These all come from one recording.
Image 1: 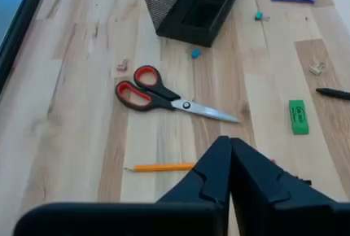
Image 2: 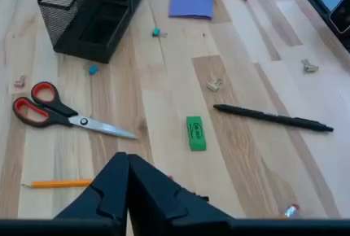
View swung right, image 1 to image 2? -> yes
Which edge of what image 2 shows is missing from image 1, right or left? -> right
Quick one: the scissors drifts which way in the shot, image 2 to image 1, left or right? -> right
